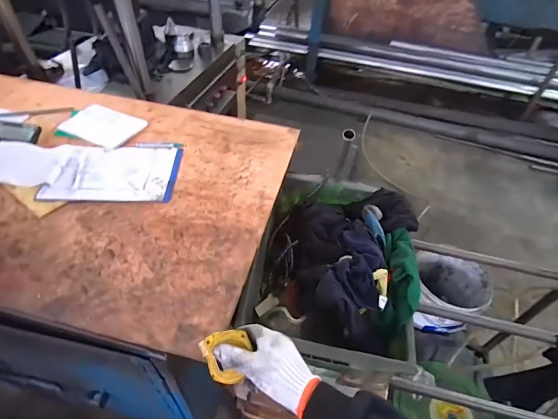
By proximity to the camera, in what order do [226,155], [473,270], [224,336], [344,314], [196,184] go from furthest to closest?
[473,270] → [226,155] → [196,184] → [344,314] → [224,336]

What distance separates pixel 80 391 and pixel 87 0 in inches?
78.96

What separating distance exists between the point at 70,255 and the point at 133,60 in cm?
92.4

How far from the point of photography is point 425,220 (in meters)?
2.334

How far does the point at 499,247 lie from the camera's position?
6.907ft

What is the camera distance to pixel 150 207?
86.3cm

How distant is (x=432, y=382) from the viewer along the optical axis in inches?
50.97

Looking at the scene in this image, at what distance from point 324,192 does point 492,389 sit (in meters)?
0.841

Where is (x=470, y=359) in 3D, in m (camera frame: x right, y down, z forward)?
(0.803, 0.629, 1.453)

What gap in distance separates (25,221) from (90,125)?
0.410m

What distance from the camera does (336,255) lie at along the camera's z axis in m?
0.861

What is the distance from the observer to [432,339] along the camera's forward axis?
55.87 inches

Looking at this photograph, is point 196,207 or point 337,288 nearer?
point 337,288

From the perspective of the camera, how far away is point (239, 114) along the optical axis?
2489 mm

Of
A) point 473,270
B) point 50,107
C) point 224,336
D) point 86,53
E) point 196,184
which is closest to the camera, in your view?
point 224,336

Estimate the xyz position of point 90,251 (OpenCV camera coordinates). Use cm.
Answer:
(-41.6, 9.4, 76.8)

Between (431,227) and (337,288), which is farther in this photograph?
(431,227)

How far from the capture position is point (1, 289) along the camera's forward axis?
27.20 inches

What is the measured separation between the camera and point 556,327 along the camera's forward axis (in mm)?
1478

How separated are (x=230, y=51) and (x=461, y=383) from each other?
2001 millimetres

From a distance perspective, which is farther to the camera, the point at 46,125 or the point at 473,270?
the point at 473,270

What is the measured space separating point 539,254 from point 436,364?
1.119 m

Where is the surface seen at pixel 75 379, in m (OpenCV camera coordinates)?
(-0.594, 0.497, 1.015)
